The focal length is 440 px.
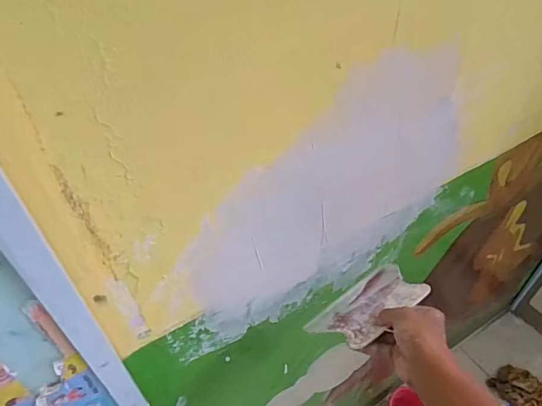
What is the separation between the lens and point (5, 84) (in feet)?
0.882

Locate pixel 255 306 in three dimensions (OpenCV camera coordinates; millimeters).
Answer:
(-20, 138, 579)

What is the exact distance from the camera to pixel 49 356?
39.7 cm

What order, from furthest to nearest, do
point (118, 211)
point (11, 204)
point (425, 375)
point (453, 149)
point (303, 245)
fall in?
point (453, 149), point (303, 245), point (425, 375), point (118, 211), point (11, 204)

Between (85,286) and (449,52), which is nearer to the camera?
(85,286)

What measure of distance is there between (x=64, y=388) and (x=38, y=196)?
22.3 cm

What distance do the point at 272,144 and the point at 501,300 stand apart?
4.962ft

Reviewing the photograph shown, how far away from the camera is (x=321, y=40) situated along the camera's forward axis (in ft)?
1.291

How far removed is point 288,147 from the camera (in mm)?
425

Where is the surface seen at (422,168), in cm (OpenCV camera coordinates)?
(20.8, -4.6, 60.4)

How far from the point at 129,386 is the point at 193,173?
27.9cm

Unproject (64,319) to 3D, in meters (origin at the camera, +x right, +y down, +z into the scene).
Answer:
(-0.172, 0.099, 0.371)

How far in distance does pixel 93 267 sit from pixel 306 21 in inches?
10.90

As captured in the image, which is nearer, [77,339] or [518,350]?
[77,339]

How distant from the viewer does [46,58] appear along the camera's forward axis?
0.895 feet

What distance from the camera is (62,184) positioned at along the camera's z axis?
0.324 m

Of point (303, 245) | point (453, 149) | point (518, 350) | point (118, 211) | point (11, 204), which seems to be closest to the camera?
point (11, 204)

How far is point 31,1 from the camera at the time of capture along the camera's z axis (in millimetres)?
252

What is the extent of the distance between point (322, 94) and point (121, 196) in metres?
0.197

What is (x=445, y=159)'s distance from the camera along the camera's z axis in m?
0.625

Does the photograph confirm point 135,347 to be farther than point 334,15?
Yes

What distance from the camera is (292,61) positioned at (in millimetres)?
396

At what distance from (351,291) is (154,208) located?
1.261ft
